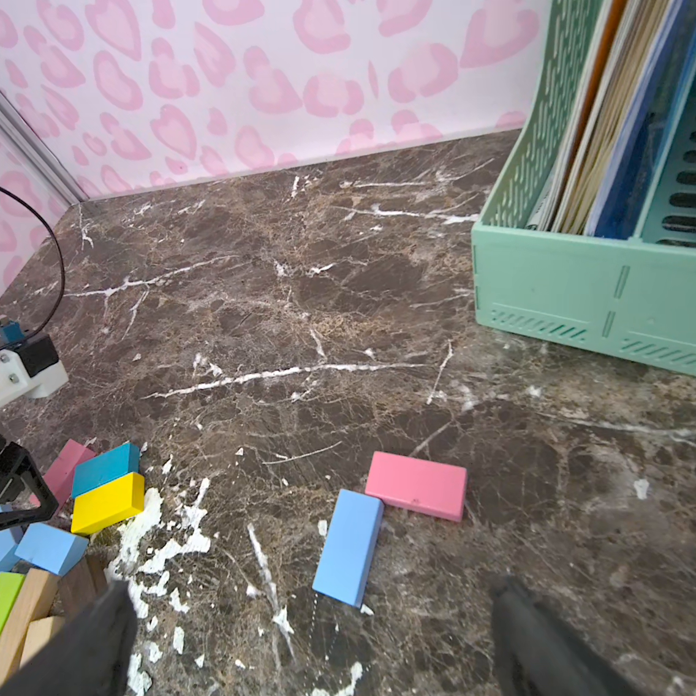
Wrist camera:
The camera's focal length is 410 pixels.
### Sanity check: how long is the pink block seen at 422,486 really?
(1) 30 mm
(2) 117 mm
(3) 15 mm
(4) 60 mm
4

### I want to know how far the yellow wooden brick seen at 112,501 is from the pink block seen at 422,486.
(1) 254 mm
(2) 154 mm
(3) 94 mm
1

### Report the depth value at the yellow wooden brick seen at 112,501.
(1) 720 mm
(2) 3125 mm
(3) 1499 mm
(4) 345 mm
4

